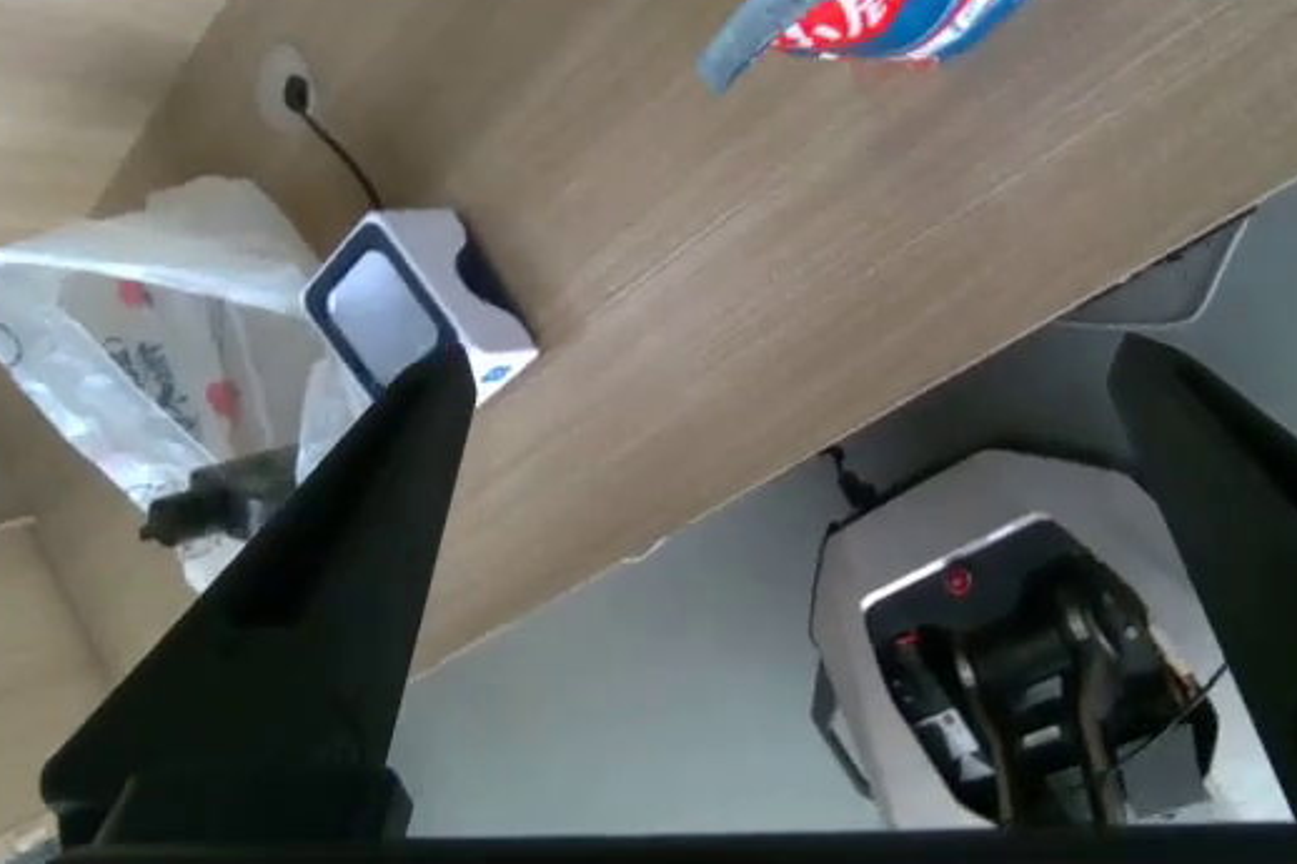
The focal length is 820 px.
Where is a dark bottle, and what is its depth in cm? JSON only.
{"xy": [221, 497], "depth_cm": 52.2}
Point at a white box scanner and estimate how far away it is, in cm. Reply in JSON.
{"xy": [414, 301], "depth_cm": 47.8}
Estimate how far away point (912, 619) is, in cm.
96.8
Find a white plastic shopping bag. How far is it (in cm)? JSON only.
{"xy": [101, 339], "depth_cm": 58.2}
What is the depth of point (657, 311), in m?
0.475
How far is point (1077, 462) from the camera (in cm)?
105.0
